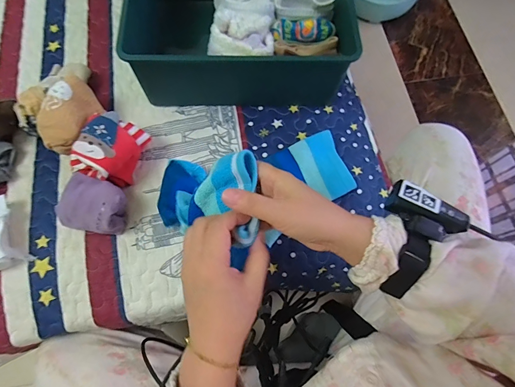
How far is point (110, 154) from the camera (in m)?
0.40
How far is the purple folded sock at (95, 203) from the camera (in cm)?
41.5
